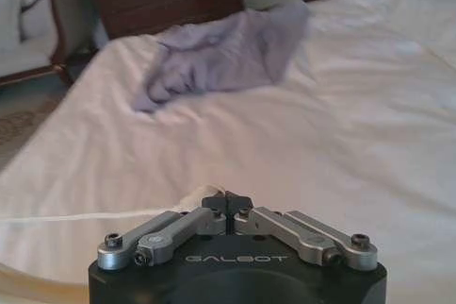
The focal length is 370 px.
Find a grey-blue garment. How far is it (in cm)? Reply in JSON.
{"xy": [242, 51], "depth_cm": 99.2}
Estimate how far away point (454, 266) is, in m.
0.418
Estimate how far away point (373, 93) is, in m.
0.748
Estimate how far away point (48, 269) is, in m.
0.576
